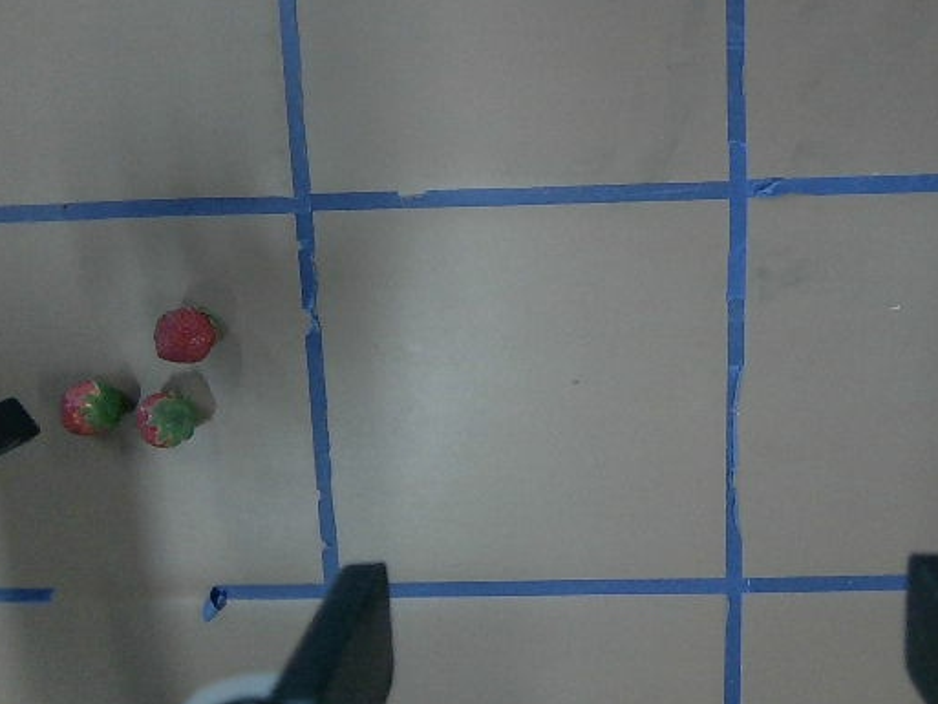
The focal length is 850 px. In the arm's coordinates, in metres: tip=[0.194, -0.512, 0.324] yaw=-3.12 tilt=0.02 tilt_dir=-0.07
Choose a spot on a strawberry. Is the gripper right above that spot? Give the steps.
Strawberry: pixel (94, 406)
Spot straight below the gripper: (617, 317)
Gap right in the picture ≈ -0.294 m
Gap up in the picture ≈ -0.043 m
Picture right, in the arm's axes = (cos(yaw), sin(yaw)) = (cos(-3.12), sin(-3.12)) = (-1.000, -0.022)
Picture up, in the arm's axes = (-sin(yaw), cos(yaw)) = (0.022, -1.000)
Move = gap right × picture right + gap up × picture up = -0.294 × (-1.000, -0.022) + (-0.043) × (0.022, -1.000) = (0.293, 0.049) m
Goal = tip + move = (0.194, -0.512) + (0.293, 0.049) = (0.487, -0.463) m
Length of the move = √(0.293² + 0.049²) = 0.297 m
Lined up (within 0.02 m)? 0.297 ≥ 0.02, so no
